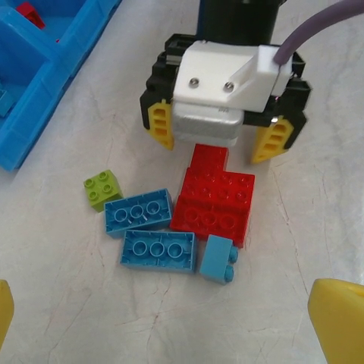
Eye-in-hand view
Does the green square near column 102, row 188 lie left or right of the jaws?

left

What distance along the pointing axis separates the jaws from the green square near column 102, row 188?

0.198 m

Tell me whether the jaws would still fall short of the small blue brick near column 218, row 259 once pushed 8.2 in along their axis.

no

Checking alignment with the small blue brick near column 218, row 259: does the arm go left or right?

right

